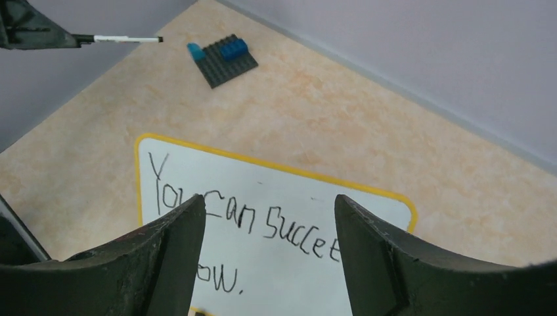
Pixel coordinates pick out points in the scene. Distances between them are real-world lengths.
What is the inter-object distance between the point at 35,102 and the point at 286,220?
2.392 feet

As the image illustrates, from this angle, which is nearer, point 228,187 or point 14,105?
point 228,187

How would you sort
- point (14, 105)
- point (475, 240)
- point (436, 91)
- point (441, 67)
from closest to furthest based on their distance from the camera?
1. point (475, 240)
2. point (441, 67)
3. point (436, 91)
4. point (14, 105)

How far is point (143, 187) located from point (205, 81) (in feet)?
1.237

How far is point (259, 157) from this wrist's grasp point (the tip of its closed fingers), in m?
0.441

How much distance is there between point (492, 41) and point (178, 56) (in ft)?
2.195

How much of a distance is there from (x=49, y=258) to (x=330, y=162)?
565 mm

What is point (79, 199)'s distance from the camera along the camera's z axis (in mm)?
571

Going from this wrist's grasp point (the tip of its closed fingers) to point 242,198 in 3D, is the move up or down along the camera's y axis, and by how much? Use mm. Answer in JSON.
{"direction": "down", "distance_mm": 27}

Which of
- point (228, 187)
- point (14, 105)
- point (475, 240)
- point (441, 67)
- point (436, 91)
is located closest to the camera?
point (228, 187)

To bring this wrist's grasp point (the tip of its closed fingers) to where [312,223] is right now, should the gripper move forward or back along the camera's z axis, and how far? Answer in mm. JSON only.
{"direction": "forward", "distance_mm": 185}

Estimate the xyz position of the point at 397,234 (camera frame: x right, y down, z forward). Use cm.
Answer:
(3.7, 2.3, 8.9)

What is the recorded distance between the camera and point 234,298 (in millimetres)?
413

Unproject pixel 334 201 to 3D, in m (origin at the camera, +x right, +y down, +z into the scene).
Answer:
(0.061, 0.046, 0.316)

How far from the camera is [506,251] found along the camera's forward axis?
1.576ft

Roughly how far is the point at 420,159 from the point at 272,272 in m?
0.376

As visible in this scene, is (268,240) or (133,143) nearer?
(268,240)

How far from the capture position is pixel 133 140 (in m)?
0.625

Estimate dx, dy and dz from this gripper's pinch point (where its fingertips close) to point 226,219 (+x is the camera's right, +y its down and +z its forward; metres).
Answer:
(-0.063, 0.056, 0.218)

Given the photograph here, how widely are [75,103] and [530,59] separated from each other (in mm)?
929

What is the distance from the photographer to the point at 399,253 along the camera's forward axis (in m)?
0.072

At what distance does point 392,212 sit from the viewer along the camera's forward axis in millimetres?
302

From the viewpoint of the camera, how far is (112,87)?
698 mm

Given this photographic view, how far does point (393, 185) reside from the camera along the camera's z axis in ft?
1.781

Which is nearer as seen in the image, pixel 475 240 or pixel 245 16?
pixel 475 240

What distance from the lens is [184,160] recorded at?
35.3cm

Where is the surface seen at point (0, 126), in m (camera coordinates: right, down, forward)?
(-0.652, -0.080, 0.660)
